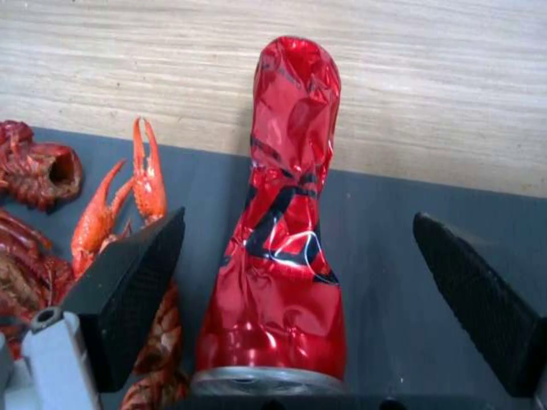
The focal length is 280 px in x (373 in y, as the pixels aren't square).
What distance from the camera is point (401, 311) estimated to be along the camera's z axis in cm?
14.1

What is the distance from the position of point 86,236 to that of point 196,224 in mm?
55

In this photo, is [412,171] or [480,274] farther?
[412,171]

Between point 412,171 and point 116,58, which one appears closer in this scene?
point 412,171

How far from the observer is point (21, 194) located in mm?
147

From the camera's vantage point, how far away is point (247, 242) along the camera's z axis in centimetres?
10.6

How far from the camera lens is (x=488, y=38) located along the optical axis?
26.6cm

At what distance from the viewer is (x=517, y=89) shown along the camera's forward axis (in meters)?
0.23

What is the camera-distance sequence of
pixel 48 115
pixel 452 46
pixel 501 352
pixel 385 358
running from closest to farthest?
pixel 501 352 < pixel 385 358 < pixel 48 115 < pixel 452 46

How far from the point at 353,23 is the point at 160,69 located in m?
0.19

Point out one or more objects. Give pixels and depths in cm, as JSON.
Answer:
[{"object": "crushed red can", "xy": [288, 227], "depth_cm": 10.8}, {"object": "crayfish shells", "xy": [93, 225], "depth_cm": 13.6}]

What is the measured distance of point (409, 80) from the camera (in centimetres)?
23.3

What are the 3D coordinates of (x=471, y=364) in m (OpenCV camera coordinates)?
(0.094, 0.058, 0.130)

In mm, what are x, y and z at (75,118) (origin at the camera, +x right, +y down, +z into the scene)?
(-152, -49, 206)

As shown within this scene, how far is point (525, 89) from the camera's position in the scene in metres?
0.23

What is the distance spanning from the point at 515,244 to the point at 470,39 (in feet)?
0.60

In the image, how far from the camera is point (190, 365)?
0.13 meters

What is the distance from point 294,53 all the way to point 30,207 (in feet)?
0.54
